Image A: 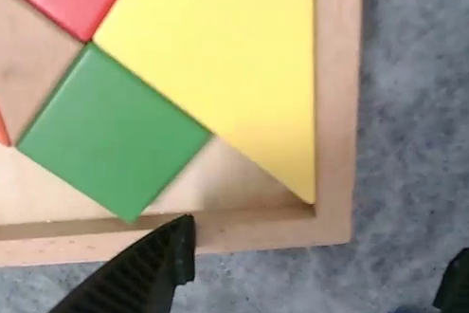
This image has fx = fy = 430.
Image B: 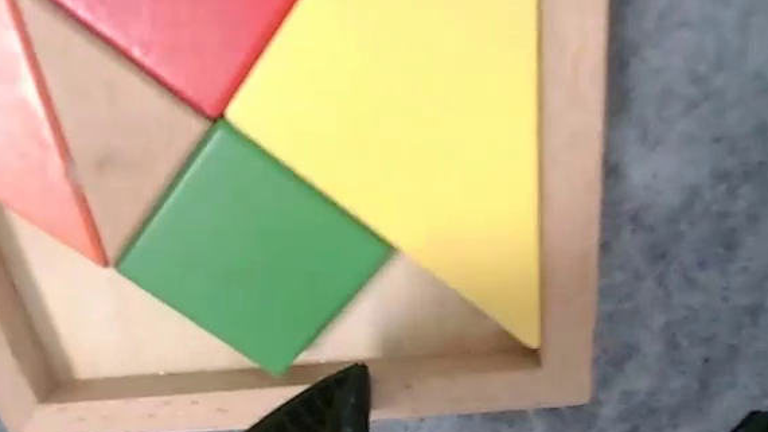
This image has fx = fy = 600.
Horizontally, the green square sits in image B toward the left.
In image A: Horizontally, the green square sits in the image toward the left.
